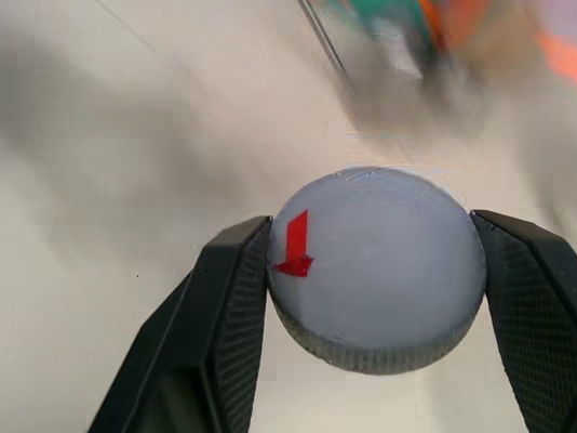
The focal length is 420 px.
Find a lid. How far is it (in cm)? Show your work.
Pixel: (374, 267)
Edge pixels: (268, 262), (486, 279)
Apparent size = sqrt((486 - 268)^2 + (279 - 262)^2) = 219 px
Physical size: about 4.7 cm
Depth = focal length * physical size / apparent size = 420 * 4.7 / 219 = 9.0 cm
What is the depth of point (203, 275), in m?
0.07
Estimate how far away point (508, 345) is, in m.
0.08
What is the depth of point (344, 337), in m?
0.08
